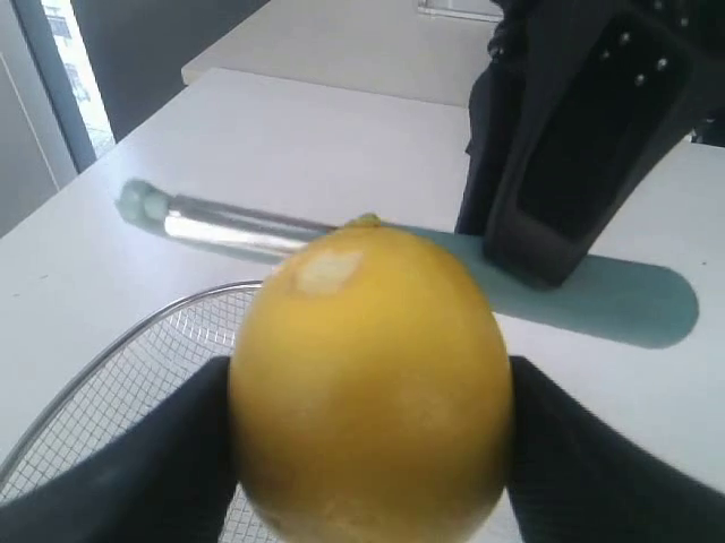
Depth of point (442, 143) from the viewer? ~0.656 m.
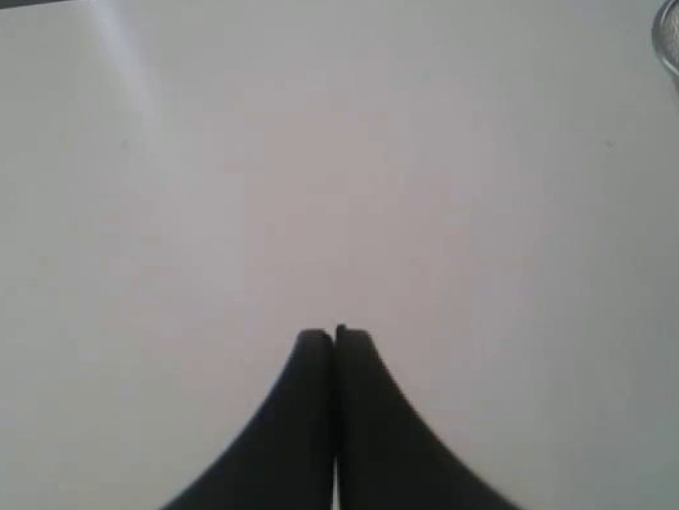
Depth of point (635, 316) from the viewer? ~0.337 m.
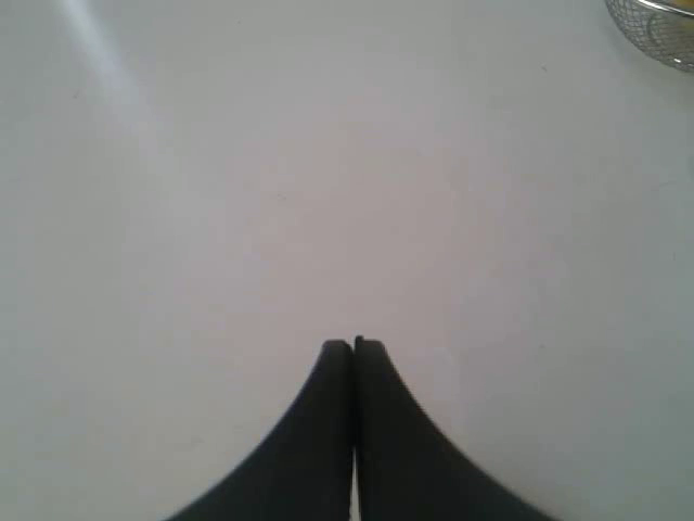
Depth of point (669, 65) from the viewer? ~0.348 m.
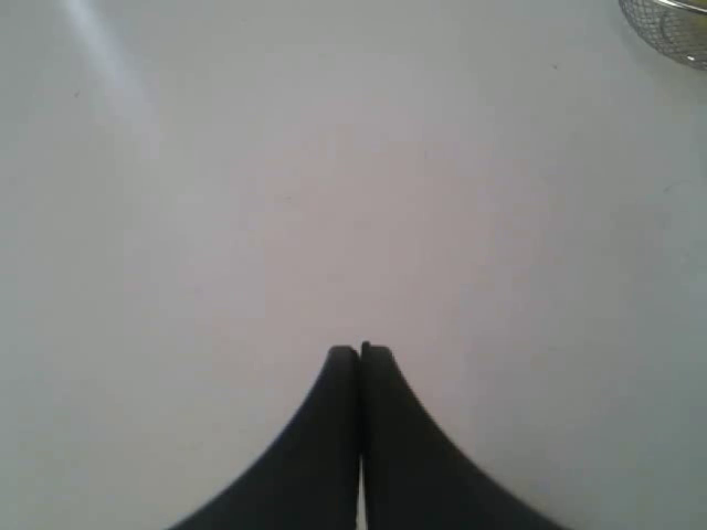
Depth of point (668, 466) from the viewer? ~0.200 m.
